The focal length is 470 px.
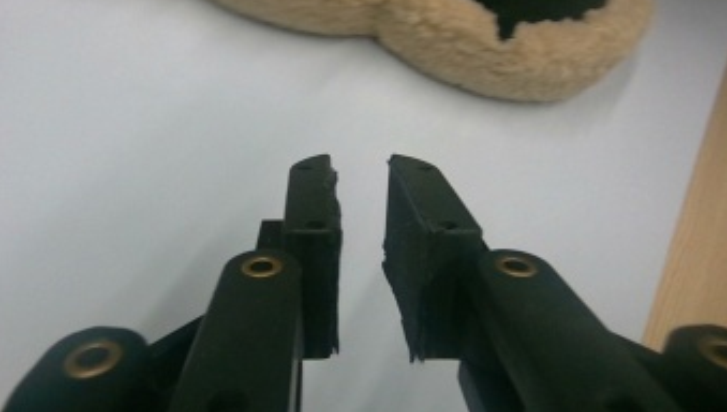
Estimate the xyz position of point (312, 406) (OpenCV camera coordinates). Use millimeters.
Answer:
(-15, 56, 128)

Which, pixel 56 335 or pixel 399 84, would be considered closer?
pixel 56 335

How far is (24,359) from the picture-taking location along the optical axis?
0.117 metres

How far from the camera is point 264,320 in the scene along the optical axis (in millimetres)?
64

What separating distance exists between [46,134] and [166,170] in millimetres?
41

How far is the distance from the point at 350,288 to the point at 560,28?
124mm

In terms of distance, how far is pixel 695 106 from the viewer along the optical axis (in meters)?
0.227

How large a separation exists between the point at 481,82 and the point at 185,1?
0.124 m

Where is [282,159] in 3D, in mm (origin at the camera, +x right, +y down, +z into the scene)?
(-29, -16, 163)

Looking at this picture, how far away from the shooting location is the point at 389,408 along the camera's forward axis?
0.437ft

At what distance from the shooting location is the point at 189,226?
0.144m

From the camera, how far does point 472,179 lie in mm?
178

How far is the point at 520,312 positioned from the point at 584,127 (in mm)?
161

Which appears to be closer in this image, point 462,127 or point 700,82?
point 462,127

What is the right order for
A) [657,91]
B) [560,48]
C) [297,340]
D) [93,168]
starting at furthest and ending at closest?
1. [657,91]
2. [560,48]
3. [93,168]
4. [297,340]

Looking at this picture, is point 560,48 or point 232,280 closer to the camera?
point 232,280

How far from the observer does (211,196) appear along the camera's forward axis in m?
0.150

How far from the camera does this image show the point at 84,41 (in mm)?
167

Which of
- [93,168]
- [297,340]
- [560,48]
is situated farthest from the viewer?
[560,48]

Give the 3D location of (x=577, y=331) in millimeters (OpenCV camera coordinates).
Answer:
(29, 17, 64)

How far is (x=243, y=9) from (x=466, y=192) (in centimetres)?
11.2

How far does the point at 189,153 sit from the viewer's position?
156 mm

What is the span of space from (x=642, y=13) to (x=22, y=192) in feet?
0.780
